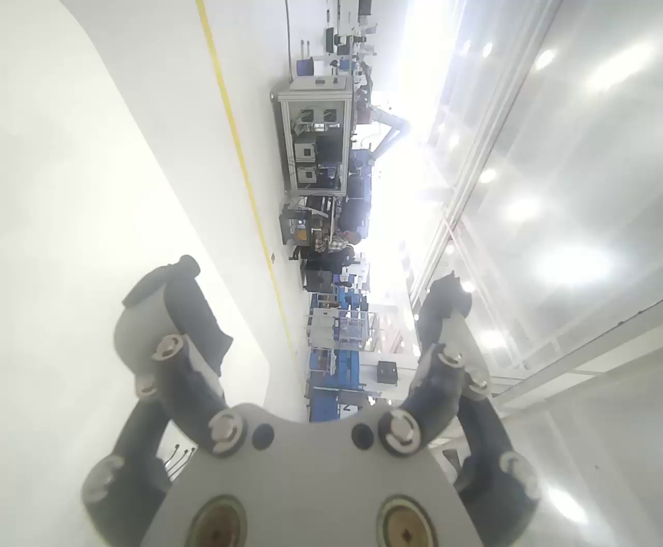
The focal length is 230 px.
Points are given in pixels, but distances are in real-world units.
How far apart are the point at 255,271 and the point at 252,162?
108.9cm

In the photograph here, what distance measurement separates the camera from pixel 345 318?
245.29 inches

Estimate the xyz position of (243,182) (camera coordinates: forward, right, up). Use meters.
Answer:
(2.104, -0.686, 0.813)

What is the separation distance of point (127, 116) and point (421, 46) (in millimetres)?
6462

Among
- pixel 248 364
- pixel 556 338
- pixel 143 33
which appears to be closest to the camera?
pixel 248 364

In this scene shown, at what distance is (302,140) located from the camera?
9.686ft

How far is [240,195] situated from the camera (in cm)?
206.9

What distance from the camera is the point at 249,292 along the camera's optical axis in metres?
2.408

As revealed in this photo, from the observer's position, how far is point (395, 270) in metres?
5.699

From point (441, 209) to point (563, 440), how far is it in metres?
3.831

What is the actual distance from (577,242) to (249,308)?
3566 mm

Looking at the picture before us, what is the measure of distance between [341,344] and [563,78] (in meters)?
5.816

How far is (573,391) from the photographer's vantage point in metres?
2.707

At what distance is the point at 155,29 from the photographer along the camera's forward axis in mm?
1073

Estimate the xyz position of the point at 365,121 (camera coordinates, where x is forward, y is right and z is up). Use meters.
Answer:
(3.143, 0.634, 2.045)

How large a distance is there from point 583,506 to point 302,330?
4.660 metres

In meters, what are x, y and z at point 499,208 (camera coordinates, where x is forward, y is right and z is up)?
(3.454, 2.704, 0.945)

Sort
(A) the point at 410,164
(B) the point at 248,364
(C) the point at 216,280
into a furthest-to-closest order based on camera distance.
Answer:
1. (A) the point at 410,164
2. (B) the point at 248,364
3. (C) the point at 216,280

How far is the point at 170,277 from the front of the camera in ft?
0.317

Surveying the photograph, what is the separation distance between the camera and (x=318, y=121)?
9.444ft

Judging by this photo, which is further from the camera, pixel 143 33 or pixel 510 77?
pixel 510 77

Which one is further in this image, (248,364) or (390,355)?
(390,355)
